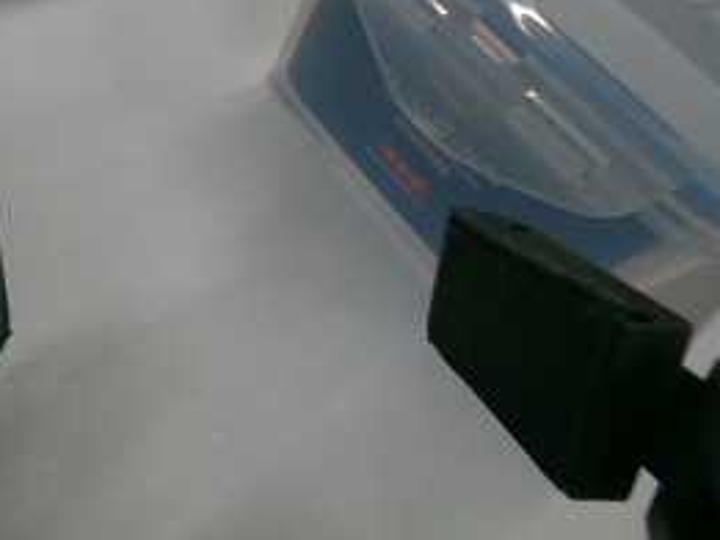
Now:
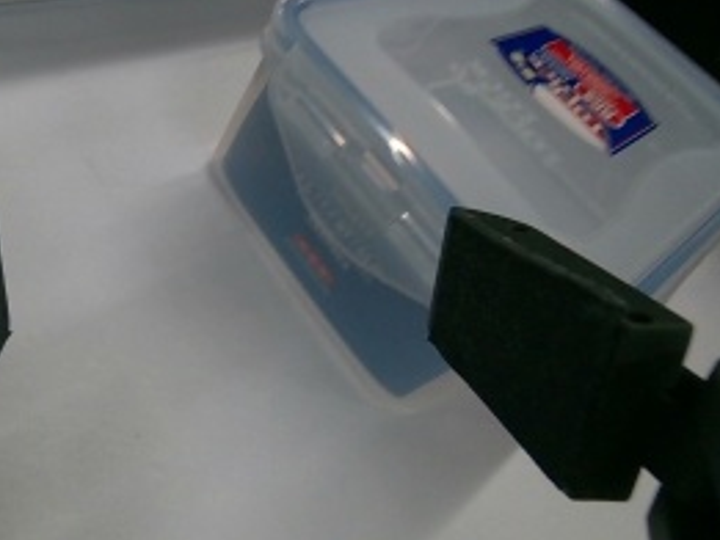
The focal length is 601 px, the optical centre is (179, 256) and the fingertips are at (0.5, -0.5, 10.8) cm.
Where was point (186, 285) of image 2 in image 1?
[247, 212]
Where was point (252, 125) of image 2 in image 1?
[324, 12]
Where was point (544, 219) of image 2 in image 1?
out of view
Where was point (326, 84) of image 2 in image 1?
out of view
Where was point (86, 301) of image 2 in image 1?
[124, 240]
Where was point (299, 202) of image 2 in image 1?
[386, 99]
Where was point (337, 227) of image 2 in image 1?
[437, 123]
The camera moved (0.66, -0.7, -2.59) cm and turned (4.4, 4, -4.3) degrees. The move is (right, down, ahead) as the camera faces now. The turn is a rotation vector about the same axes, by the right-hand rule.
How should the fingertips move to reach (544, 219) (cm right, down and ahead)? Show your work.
Same point in image 1: out of view, so can't triangulate
Depth by eye ≈ 15.0 cm
Right of the camera = (x − centre x) × depth / focal length = (544 − 179) × 15.0 / 601 = 9.1 cm
Down from the camera = (y − centre y) × depth / focal length = (219 − 256) × 15.0 / 601 = -0.9 cm
From the fingertips = (right, down, depth) − fingertips = (9.1, -0.9, 15.0) − (0.5, -0.5, 10.8) = (8.6, -0.4, 4.2) cm
Between the fingers? no
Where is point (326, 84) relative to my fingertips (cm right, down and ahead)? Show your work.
Same point in image 1: out of view, so can't triangulate
Depth by eye ≈ 15.7 cm
Right of the camera = (x − centre x) × depth / focal length = (326 − 179) × 15.7 / 601 = 3.8 cm
Down from the camera = (y − centre y) × depth / focal length = (84 − 256) × 15.7 / 601 = -4.5 cm
From the fingertips = (right, down, depth) − fingertips = (3.8, -4.5, 15.7) − (0.5, -0.5, 10.8) = (3.3, -4.0, 4.9) cm
Between the fingers? no
